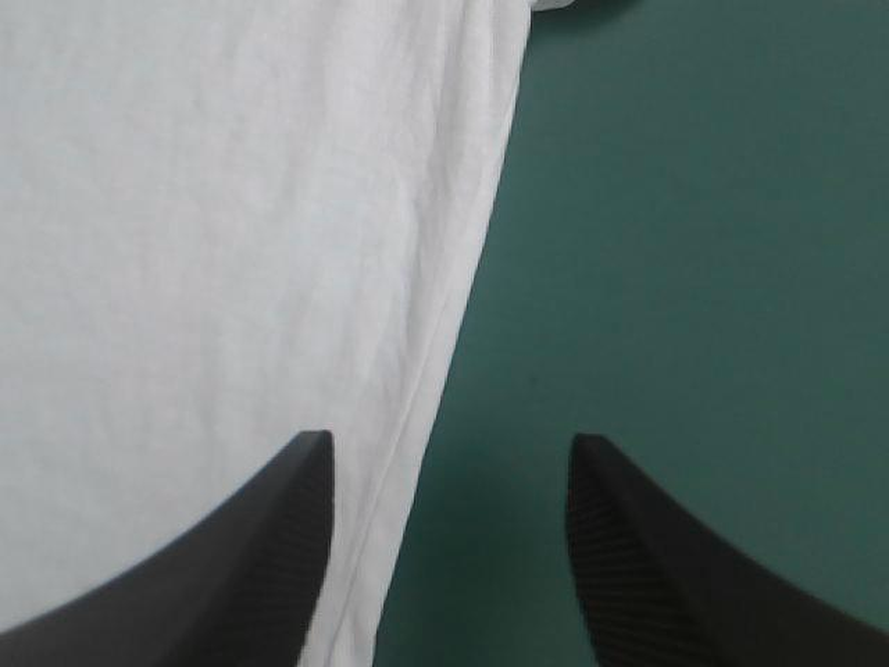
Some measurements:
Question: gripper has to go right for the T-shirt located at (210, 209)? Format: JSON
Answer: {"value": false}

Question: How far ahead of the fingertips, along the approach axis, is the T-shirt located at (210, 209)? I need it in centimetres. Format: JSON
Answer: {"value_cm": 17.7}

